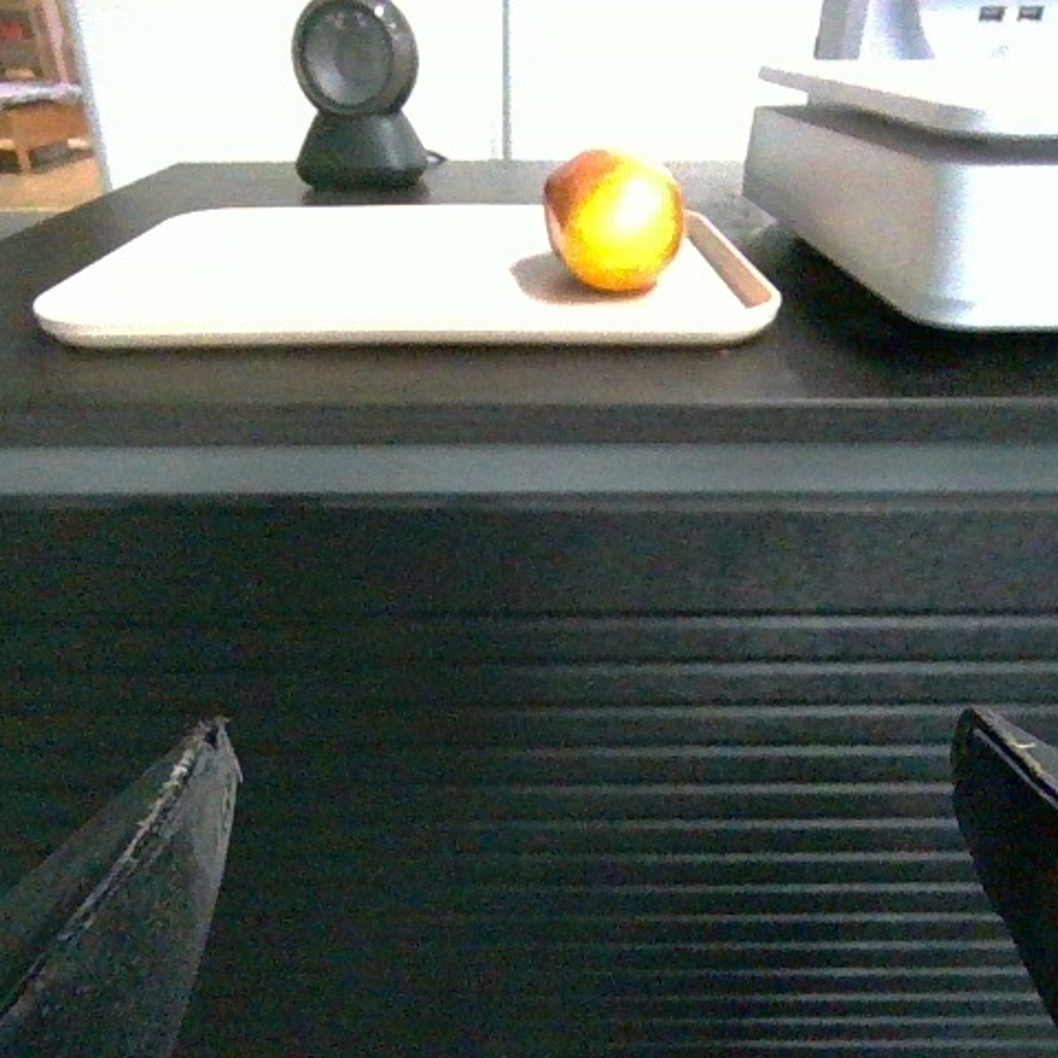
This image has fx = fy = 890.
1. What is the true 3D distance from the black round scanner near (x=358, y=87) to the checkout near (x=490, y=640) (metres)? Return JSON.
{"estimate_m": 0.505}
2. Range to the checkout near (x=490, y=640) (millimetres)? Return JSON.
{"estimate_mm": 344}
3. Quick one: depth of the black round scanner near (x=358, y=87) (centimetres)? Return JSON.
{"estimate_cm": 65.9}
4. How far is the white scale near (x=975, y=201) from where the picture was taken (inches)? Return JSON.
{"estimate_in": 11.6}
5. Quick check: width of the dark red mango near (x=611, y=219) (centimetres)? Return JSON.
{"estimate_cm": 6.0}
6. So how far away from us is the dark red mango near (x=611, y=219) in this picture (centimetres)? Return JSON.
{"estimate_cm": 38.2}
